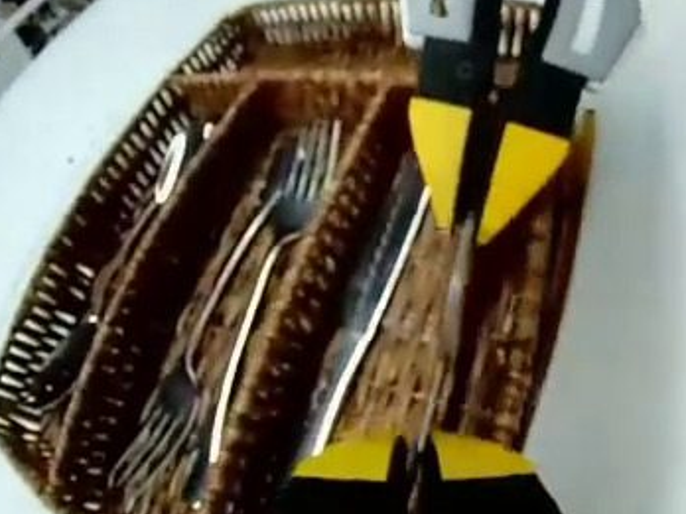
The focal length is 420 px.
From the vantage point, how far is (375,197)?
0.206 metres

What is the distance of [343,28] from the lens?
283 mm

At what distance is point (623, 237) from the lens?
17.5 cm

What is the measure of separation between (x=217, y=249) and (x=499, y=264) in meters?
0.148

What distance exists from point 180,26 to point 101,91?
124mm

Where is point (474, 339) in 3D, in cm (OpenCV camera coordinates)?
(5.5, 3.5, 16.8)

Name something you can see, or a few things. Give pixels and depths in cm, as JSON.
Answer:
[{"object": "brown wicker tray", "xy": [129, 197], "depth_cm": 25.4}, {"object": "slim silver knife", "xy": [452, 327], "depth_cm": 14.3}]

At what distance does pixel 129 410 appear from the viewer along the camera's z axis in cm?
18.2

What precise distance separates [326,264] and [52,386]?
0.182 metres

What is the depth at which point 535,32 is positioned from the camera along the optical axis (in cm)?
11.1

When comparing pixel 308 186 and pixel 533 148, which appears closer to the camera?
pixel 533 148

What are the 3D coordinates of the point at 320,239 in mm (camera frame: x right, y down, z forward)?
(-9, -7, 167)

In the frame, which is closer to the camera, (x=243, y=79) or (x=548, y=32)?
(x=548, y=32)

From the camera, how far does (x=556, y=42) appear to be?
0.103m

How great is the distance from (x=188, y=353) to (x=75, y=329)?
94 millimetres

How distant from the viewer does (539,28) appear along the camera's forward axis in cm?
10.9

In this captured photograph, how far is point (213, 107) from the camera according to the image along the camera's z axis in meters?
0.265

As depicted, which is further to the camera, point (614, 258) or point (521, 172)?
point (614, 258)
